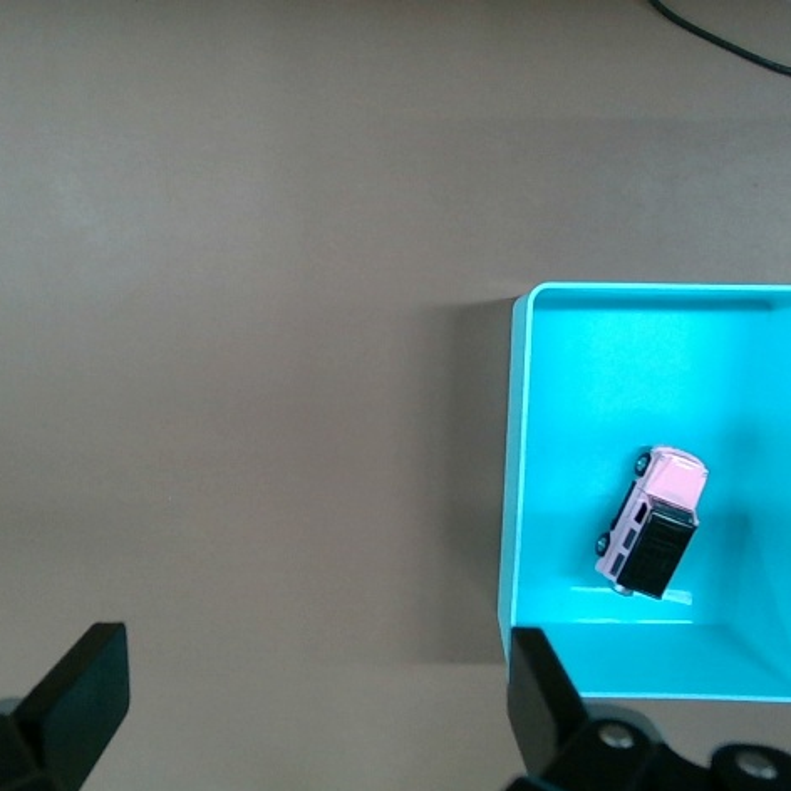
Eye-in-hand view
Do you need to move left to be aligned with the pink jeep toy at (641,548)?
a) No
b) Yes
a) No
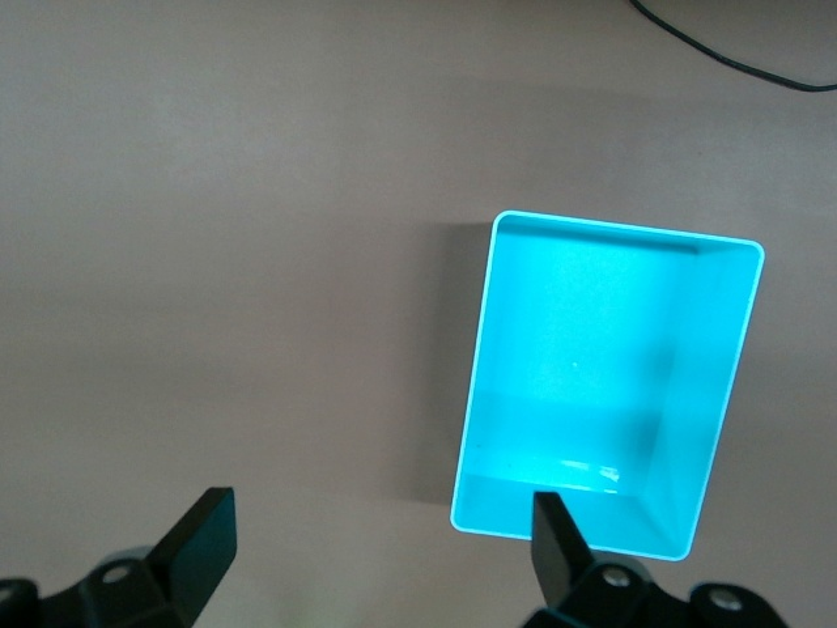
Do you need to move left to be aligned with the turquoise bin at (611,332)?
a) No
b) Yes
a) No
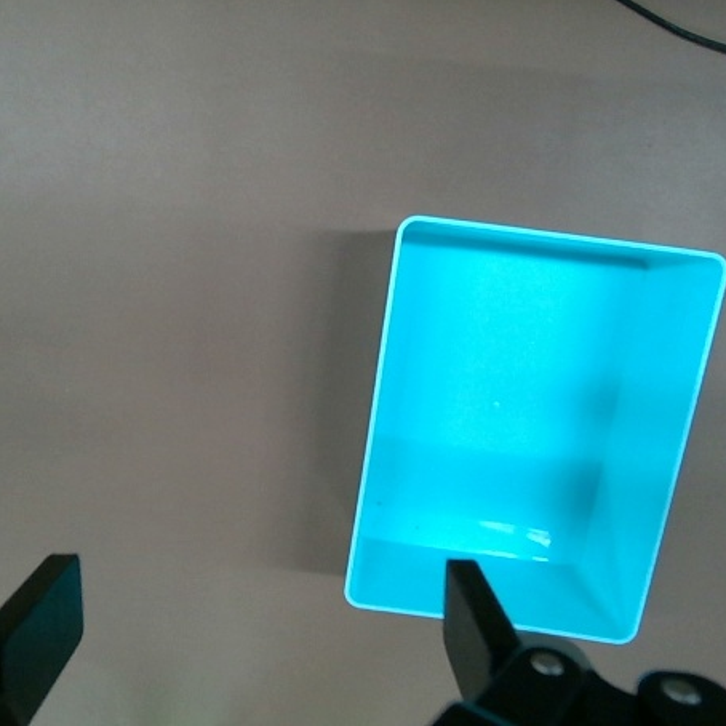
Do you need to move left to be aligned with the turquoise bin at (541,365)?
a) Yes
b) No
b) No
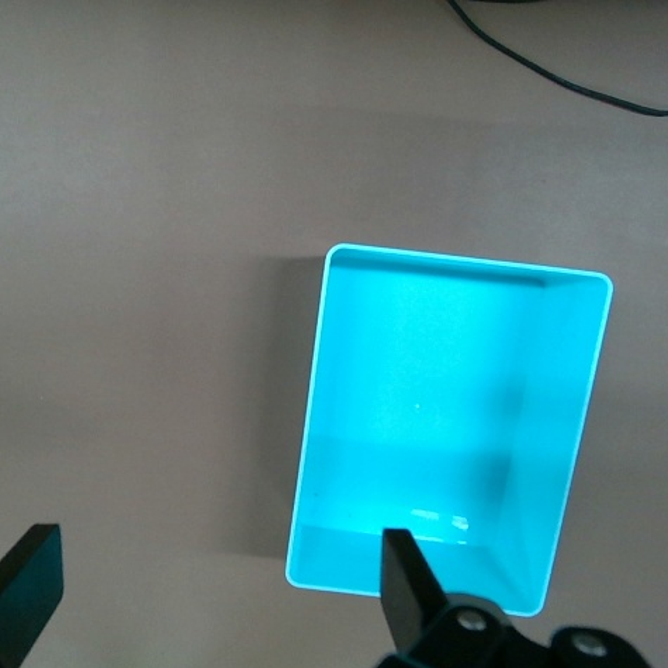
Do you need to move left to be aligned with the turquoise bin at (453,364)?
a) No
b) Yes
a) No
